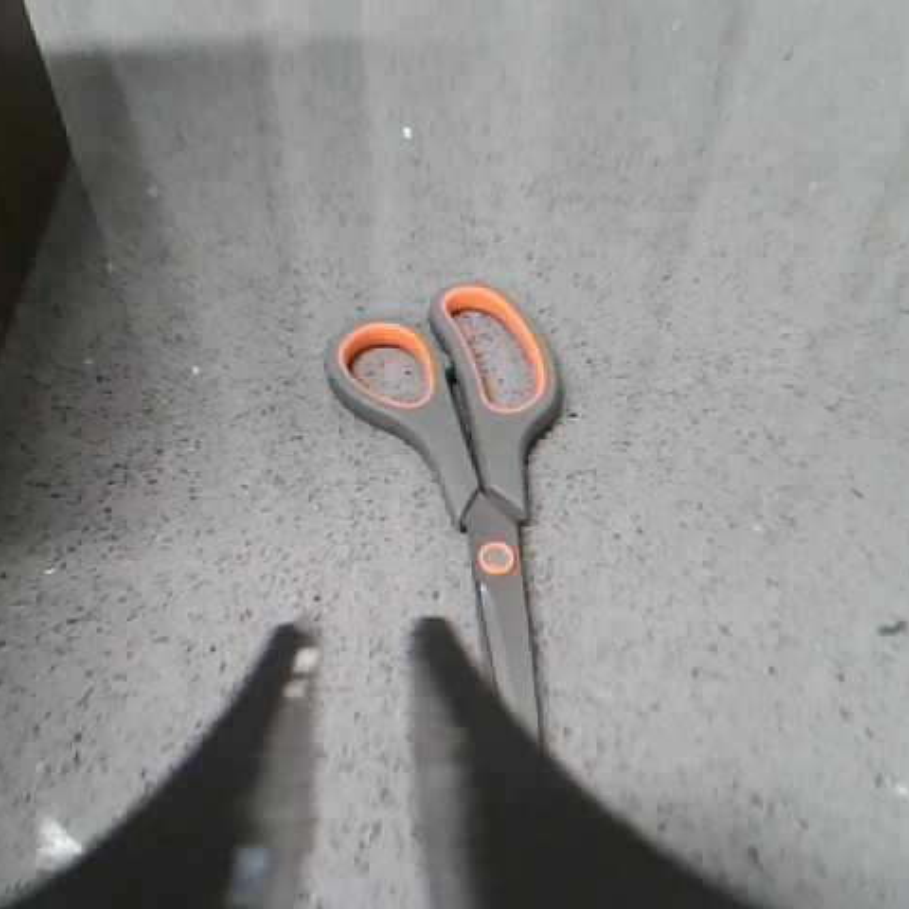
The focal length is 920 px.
Query: In a straight line, how far is the scissors at (474, 440) from the fingertips? Tell me briefly.
Result: Roughly 0.196 m.
